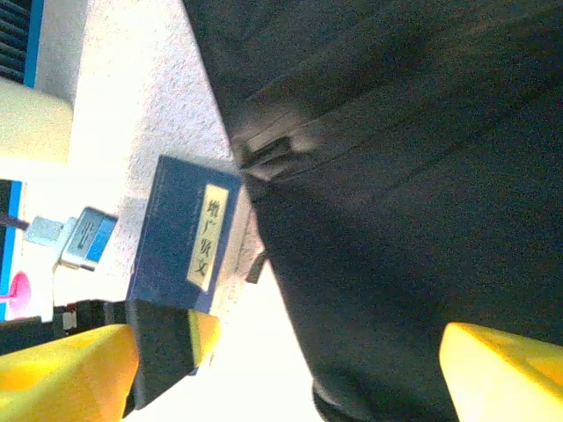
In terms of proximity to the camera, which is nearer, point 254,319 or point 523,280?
point 523,280

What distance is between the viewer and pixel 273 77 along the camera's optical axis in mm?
214

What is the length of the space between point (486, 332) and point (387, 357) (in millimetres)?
96

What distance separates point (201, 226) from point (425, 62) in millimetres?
234

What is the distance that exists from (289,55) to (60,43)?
49.3cm

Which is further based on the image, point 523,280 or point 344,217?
point 344,217

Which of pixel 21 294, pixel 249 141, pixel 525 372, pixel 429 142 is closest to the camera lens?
pixel 525 372

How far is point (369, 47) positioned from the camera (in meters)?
0.175

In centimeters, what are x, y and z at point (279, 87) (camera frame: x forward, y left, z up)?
(20.0, 0.2, 7.4)

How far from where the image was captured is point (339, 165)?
8.77 inches

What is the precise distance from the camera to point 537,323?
15.0cm

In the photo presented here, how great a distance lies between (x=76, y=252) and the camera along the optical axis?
0.229 meters

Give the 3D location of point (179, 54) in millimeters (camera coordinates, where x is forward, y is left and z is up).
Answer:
(368, 111, 172)

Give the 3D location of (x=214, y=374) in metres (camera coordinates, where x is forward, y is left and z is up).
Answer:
(0.310, 0.062, -0.145)

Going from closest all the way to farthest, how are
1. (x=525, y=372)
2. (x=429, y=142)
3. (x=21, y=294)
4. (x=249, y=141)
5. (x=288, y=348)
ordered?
(x=525, y=372) < (x=429, y=142) < (x=249, y=141) < (x=288, y=348) < (x=21, y=294)

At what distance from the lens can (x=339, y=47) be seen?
7.04 inches

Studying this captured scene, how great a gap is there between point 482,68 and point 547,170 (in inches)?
2.28

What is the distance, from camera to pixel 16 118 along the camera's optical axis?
42.9 cm

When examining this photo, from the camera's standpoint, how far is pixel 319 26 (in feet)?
0.634

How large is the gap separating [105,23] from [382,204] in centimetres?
46.4

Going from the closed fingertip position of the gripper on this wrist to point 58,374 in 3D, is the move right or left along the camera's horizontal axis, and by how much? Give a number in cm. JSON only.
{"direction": "left", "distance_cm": 4.5}

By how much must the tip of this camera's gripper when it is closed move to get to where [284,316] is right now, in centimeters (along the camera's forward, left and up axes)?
(18.3, 0.0, -4.7)

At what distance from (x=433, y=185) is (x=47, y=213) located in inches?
21.19

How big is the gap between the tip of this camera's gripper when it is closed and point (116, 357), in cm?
4.3

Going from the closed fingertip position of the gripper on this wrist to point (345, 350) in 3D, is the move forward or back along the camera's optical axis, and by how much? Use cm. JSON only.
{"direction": "forward", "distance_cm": 8.4}

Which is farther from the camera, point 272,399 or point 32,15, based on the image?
point 32,15

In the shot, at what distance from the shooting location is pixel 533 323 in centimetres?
15.1
